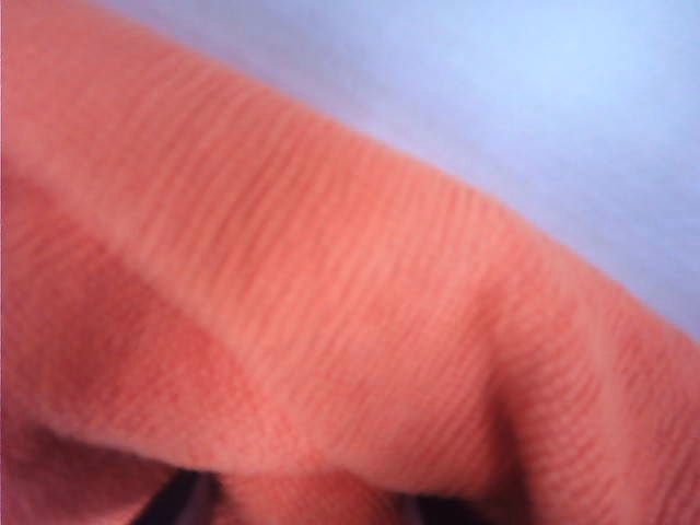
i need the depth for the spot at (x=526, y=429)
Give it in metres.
0.077 m

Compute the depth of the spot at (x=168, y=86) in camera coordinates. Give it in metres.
0.080 m

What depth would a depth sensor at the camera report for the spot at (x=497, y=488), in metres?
0.079 m

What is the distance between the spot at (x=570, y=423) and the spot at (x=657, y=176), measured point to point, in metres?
0.046 m

